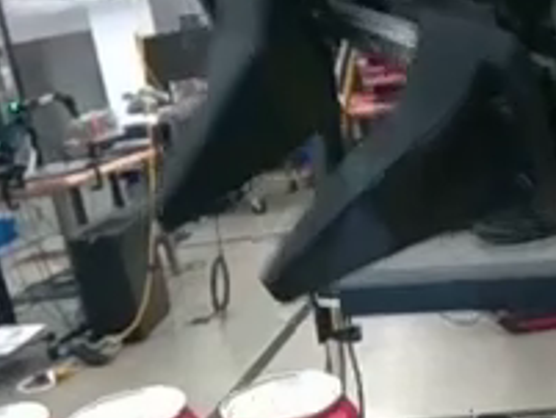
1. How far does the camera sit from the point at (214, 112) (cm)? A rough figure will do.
25 cm
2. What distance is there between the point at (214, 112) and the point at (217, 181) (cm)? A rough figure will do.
2 cm
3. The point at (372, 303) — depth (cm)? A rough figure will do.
111 cm
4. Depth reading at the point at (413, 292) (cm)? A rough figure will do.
107 cm
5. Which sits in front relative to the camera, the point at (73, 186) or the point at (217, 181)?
the point at (217, 181)
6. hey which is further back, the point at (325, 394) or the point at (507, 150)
the point at (325, 394)
